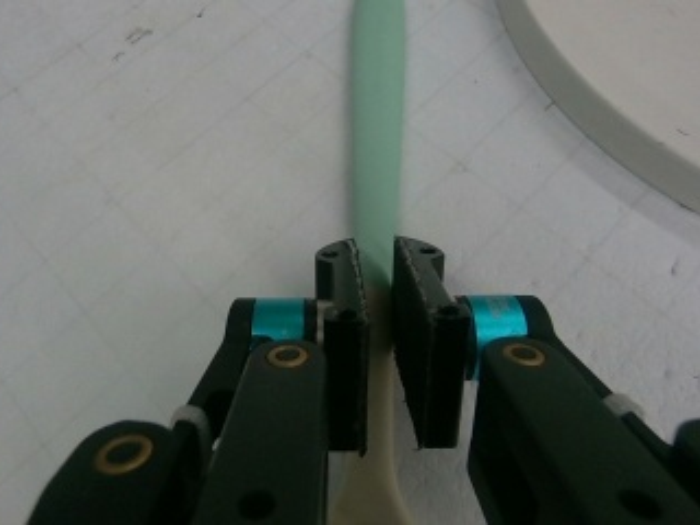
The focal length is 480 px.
**Question:** distance from camera to the point at (482, 305)?
**Answer:** 81 mm

**Question:** Work out whether the point at (434, 342) or the white grid mat seen at (62, 178) is the more distant one.
**Answer:** The white grid mat seen at (62, 178)

**Question:** From the viewpoint of this shot, is the point at (596, 232) under 80 mm away?
**Answer:** No

**Question:** Point to the slim mint-green utensil, then give the depth in millimeters.
**Answer:** (377, 143), 123 mm

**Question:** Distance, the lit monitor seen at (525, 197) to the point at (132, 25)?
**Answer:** This photo doesn't show any lit monitor.

